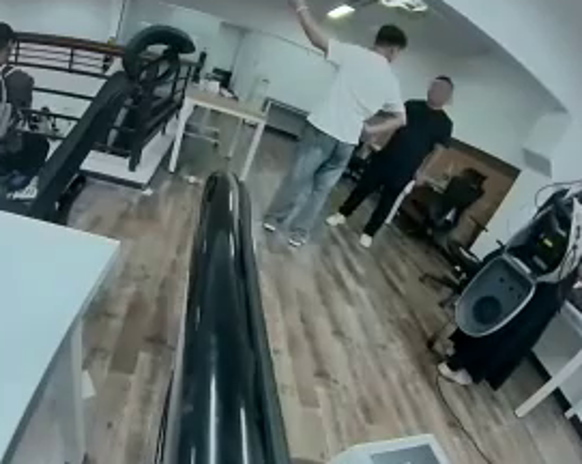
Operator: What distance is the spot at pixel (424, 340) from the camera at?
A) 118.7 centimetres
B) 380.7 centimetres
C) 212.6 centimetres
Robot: C
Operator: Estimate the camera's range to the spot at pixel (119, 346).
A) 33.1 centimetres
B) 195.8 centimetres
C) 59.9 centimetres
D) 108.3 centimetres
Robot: D
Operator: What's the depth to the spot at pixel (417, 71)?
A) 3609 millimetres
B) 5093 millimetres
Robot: B
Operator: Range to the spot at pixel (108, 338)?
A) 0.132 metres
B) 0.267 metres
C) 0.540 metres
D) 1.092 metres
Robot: D
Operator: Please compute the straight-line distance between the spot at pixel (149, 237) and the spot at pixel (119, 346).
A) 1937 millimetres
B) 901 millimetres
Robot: B
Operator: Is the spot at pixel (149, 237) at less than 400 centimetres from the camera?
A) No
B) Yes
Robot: B
